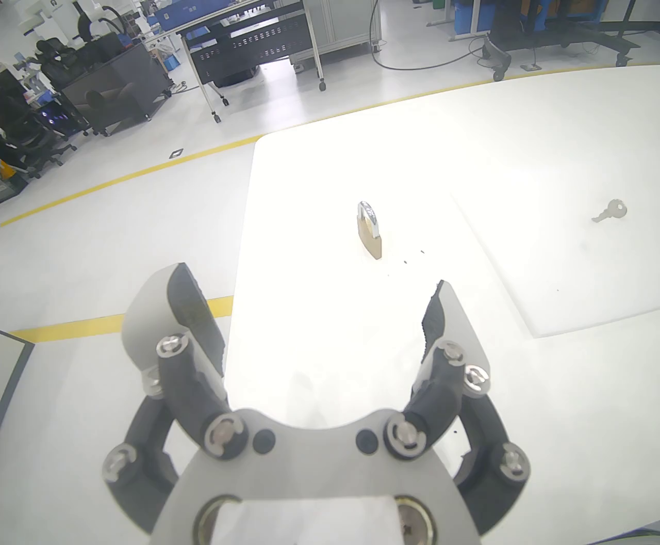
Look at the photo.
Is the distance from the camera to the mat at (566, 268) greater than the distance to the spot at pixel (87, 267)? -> No.
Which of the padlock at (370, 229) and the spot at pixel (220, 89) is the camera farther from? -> The spot at pixel (220, 89).
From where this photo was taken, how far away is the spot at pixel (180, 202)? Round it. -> 173 cm.
